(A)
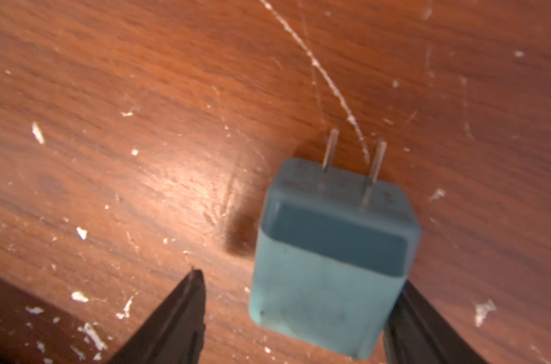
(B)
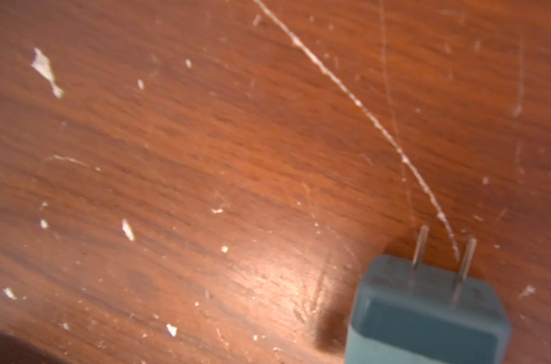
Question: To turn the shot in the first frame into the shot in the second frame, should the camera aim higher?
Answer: yes

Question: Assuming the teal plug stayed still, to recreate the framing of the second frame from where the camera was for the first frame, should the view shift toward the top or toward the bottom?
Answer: toward the top

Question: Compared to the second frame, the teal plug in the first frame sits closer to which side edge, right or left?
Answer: left

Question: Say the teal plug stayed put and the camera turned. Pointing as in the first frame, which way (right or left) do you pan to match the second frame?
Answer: left

